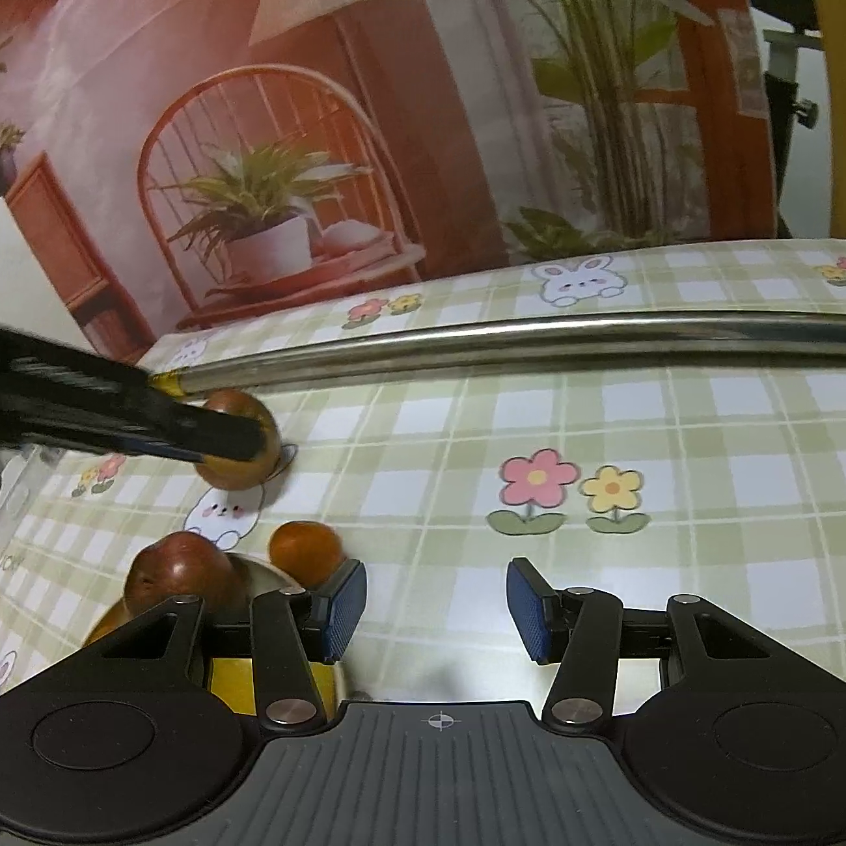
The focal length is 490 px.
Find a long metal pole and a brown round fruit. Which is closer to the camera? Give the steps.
Long metal pole: at (625, 339), depth ~ 27.4 cm
Brown round fruit: at (307, 550), depth ~ 22.6 cm
Compare the depths: 22.6 < 27.4
Closer: brown round fruit
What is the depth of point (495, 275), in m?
0.43
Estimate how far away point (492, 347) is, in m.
0.31
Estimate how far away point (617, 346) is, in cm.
27.8
